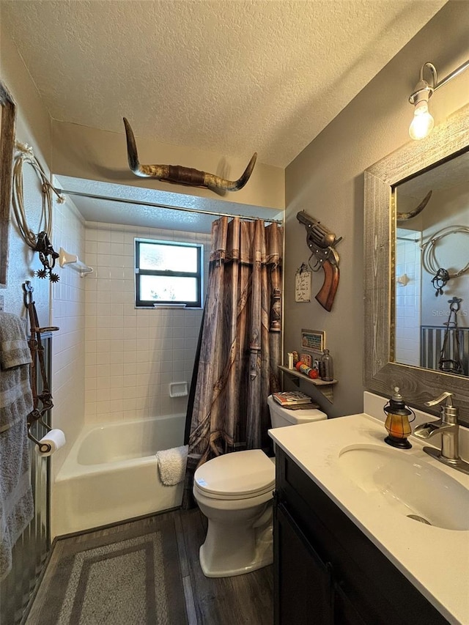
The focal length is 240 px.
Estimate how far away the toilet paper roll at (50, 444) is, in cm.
112.5
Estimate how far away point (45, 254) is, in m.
1.175
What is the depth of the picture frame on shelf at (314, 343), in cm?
150.8
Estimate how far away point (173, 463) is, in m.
1.626
